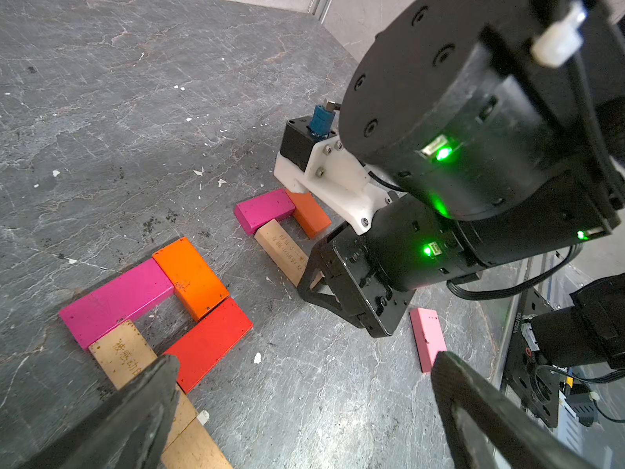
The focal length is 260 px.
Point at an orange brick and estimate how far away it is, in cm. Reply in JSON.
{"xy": [201, 291], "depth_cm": 20.0}
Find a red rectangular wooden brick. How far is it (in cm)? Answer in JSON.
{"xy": [204, 345], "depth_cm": 18.2}
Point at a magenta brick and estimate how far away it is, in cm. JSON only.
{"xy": [131, 295], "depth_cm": 17.9}
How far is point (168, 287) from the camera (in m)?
0.192
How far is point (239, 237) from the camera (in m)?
0.253
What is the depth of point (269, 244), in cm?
24.9
